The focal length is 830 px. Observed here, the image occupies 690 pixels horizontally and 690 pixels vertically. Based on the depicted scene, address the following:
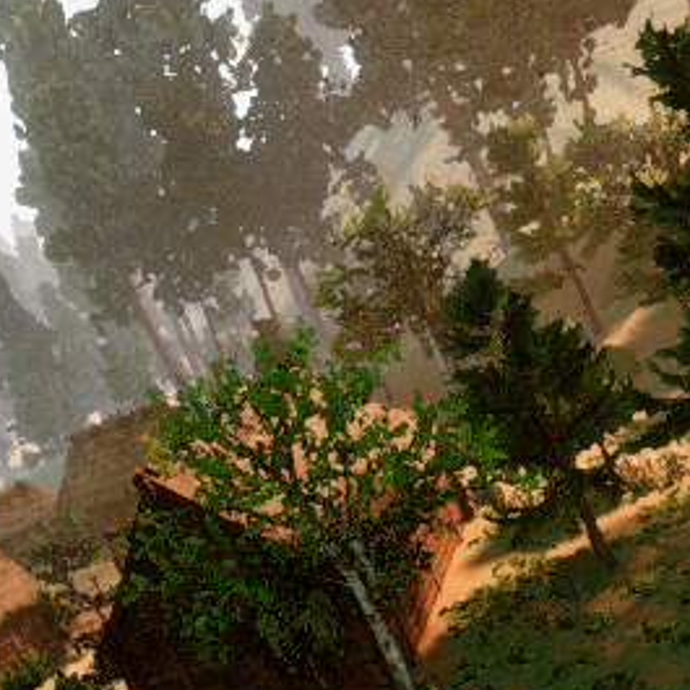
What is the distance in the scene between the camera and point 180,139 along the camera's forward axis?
259 feet

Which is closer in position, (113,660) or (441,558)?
(113,660)

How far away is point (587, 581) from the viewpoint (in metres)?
22.0

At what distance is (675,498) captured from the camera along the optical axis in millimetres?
26541

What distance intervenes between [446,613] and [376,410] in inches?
349

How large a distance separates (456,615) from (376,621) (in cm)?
681

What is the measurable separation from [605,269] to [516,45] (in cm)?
2068

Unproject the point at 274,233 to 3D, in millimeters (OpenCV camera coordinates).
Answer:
(-6707, -9378, 78904)

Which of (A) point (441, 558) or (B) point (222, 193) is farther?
(B) point (222, 193)

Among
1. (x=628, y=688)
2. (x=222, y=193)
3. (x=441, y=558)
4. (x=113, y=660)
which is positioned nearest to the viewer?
(x=628, y=688)

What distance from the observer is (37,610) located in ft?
118

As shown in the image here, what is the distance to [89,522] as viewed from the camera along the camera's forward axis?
60678 mm

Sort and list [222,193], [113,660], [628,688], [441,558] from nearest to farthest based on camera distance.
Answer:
[628,688] → [113,660] → [441,558] → [222,193]

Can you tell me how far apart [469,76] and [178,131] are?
83.4ft

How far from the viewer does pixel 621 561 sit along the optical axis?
22.7 metres

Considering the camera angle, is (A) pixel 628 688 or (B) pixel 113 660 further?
(B) pixel 113 660

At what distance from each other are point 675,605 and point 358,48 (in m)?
63.7

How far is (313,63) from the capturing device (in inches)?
3290

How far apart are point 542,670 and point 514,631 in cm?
224

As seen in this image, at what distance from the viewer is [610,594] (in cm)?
2137

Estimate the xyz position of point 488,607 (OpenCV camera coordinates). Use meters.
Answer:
(4.16, 7.75, 23.80)

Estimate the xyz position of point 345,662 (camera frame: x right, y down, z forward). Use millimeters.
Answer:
(14, 8465, 21040)

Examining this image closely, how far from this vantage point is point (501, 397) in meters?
23.1
